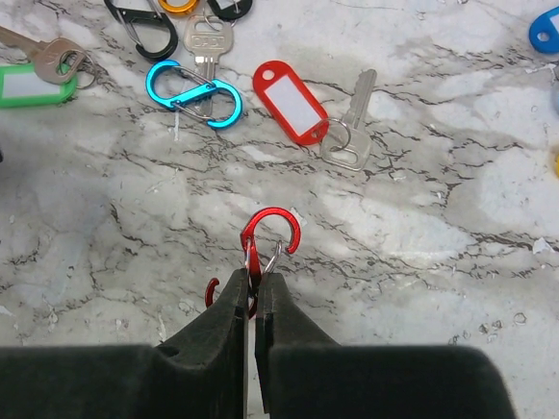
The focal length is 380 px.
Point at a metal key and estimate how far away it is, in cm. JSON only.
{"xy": [208, 45], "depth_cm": 19.2}
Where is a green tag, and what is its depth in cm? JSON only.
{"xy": [9, 86], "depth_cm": 19.0}
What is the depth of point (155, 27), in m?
0.194
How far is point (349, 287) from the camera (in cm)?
18.6
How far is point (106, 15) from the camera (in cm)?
19.5
